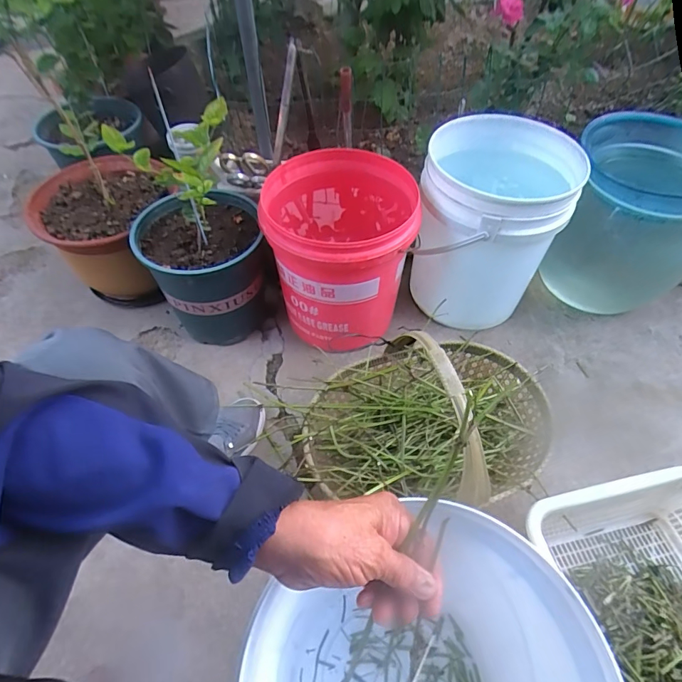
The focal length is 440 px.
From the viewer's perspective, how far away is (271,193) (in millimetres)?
838

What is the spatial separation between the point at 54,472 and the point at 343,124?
870 mm

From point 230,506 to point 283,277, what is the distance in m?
0.621

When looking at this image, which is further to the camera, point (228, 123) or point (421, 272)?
point (228, 123)

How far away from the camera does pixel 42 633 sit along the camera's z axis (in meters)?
0.372

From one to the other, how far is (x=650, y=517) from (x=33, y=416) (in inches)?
35.71

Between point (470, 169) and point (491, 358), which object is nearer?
point (491, 358)

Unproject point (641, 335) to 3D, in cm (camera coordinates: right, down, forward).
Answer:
(70.1, -1.2, 101.9)

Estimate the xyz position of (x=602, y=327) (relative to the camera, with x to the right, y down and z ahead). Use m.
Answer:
(0.618, -0.031, 1.033)

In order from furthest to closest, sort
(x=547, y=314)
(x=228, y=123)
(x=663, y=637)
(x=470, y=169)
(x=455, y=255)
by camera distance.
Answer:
1. (x=228, y=123)
2. (x=547, y=314)
3. (x=470, y=169)
4. (x=455, y=255)
5. (x=663, y=637)

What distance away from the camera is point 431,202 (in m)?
0.848

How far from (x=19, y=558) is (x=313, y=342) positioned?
68.8cm

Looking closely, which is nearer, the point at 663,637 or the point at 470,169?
the point at 663,637

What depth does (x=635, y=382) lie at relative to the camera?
94.7 cm

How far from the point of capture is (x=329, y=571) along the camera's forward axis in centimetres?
28.7

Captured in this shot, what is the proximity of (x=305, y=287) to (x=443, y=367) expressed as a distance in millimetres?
323

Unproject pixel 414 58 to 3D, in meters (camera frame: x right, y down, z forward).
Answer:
(0.210, -0.804, 1.246)

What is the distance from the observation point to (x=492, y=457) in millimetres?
741

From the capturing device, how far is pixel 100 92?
49.71 inches

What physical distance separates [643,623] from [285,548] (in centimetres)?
64.8

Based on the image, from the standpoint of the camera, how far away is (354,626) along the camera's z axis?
664mm

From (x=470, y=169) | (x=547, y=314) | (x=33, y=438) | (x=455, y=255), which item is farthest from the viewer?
(x=547, y=314)

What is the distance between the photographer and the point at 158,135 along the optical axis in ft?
3.826
